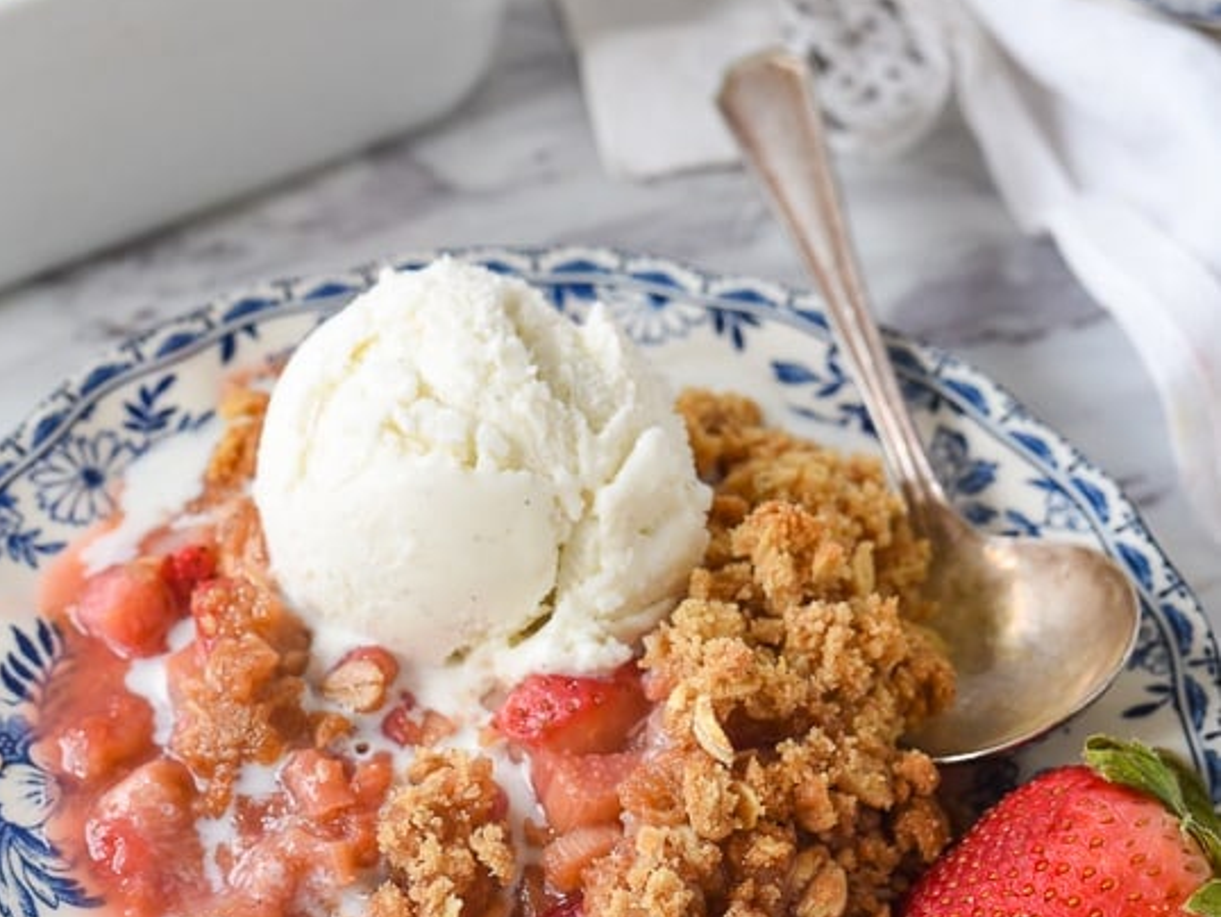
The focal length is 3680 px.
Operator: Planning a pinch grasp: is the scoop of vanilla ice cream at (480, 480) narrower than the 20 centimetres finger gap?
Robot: yep
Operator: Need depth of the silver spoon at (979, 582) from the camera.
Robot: That's 55.9 centimetres.
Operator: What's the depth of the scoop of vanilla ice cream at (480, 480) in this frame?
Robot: It's 53.0 centimetres away.
